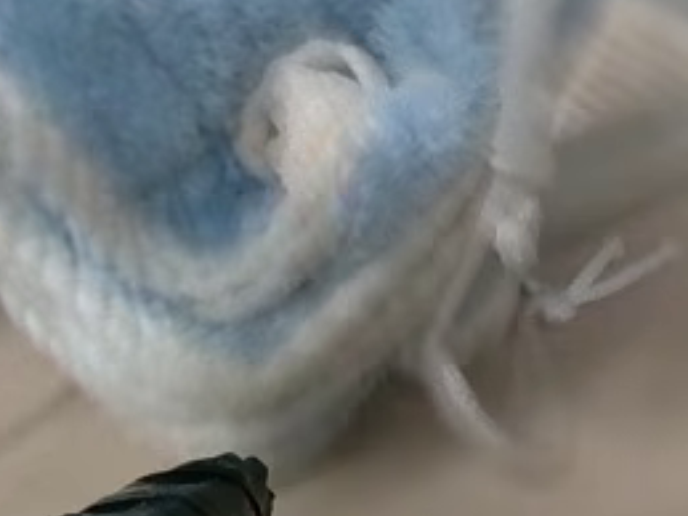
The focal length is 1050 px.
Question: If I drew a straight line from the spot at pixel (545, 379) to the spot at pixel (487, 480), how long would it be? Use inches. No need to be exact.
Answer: 1

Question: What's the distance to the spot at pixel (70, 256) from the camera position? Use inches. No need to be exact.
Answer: 6

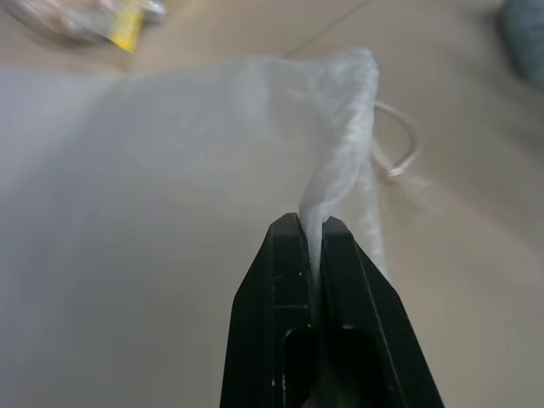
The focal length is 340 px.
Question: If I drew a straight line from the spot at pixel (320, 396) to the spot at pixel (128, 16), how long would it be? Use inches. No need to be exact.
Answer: 10

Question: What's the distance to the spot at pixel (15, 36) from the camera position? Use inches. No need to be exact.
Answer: 9

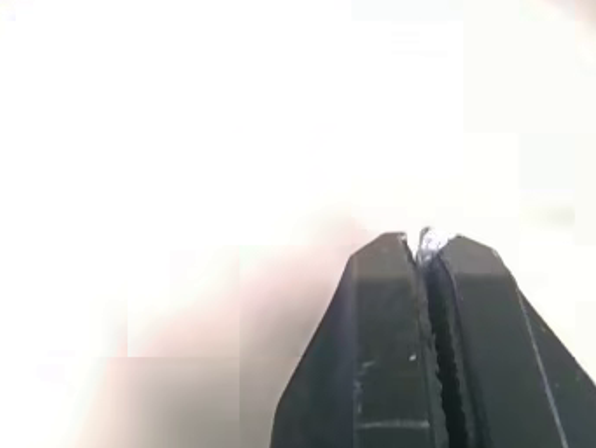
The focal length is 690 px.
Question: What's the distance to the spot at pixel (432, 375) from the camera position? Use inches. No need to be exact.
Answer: 3

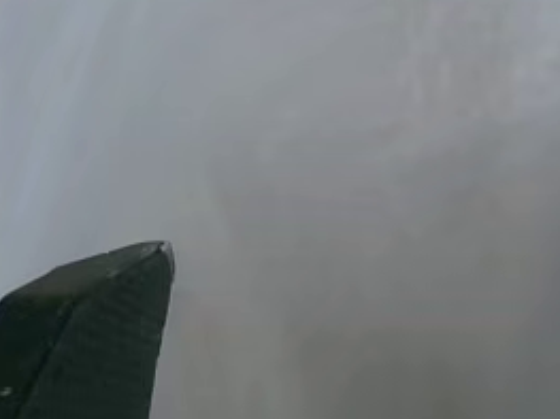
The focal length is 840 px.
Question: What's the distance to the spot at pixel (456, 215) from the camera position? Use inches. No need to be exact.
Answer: 4

